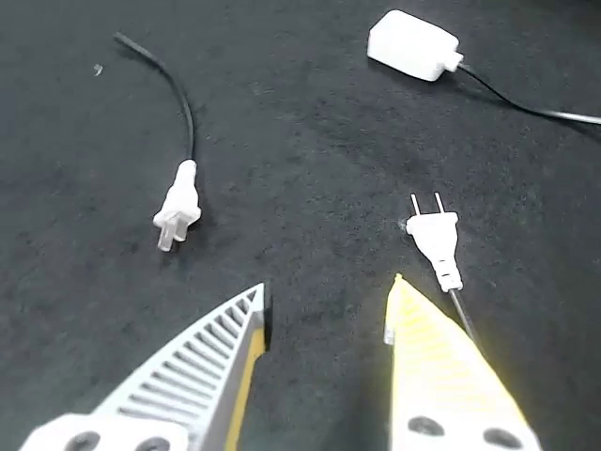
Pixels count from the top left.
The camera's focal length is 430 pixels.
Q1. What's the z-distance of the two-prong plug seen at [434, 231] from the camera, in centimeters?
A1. 20.8 centimeters from the camera.

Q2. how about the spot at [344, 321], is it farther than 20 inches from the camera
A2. no

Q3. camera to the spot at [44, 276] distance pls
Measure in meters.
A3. I'd say 0.210 meters.

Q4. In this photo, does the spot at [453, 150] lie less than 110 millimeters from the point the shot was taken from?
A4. no

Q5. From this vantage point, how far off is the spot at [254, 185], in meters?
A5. About 0.232 meters from the camera.

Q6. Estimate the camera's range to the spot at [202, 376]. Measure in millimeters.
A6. Depth: 89 millimeters.

